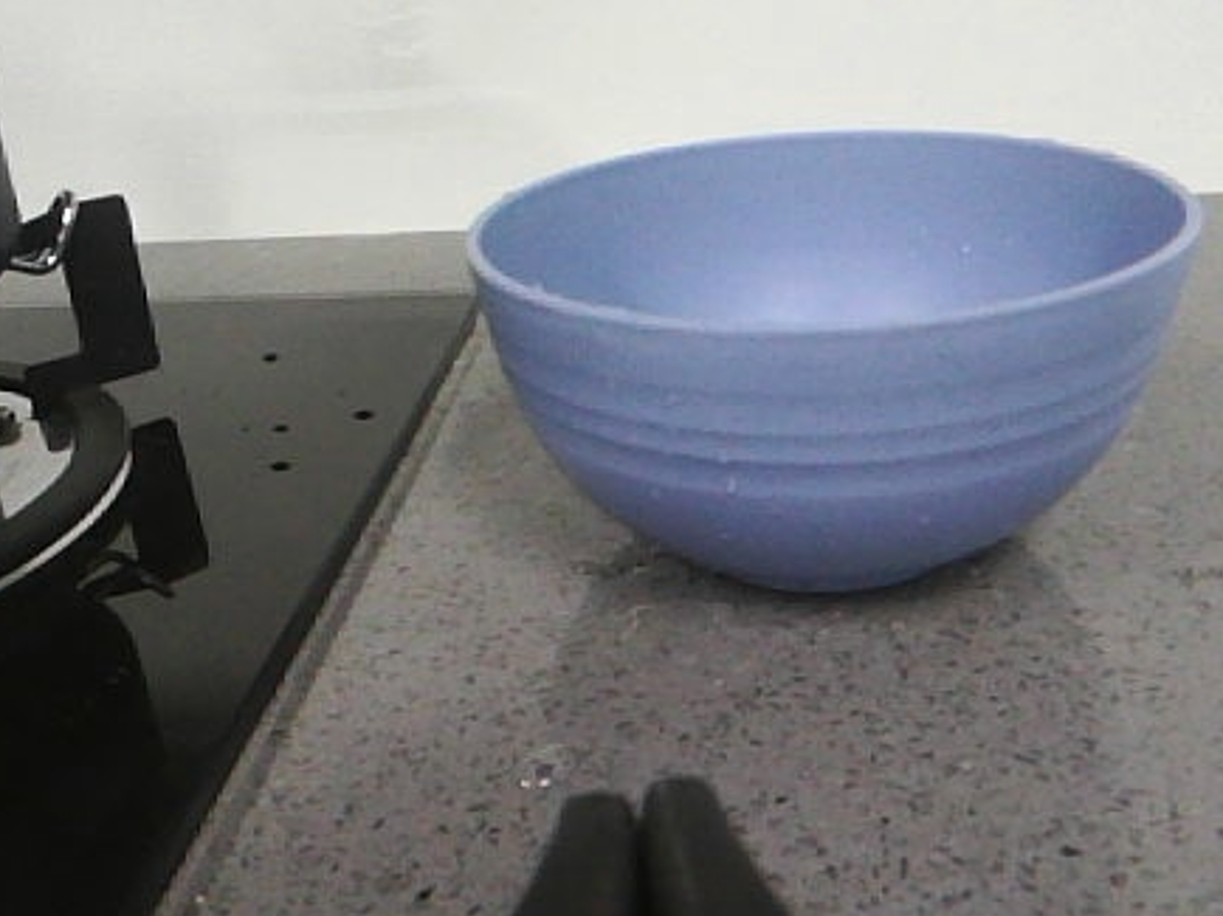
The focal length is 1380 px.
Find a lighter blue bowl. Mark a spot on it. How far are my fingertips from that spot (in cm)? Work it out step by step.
Where the fingertips would meet: pixel (656, 886), depth ≈ 11.7 cm
Lighter blue bowl: pixel (827, 359), depth ≈ 22.7 cm
Ahead = object depth - fingertip depth = 22.7 - 11.7 = 11.0 cm
Right of the fingertips ≈ 2.9 cm
Down from the fingertips ≈ -5.7 cm
Total distance = √(ahead² + right² + down²) = √(11.0² + 2.9² + (-5.7)²) = 12.7 cm
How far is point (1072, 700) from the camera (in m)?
0.253
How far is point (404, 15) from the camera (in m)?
0.540
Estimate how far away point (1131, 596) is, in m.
0.284
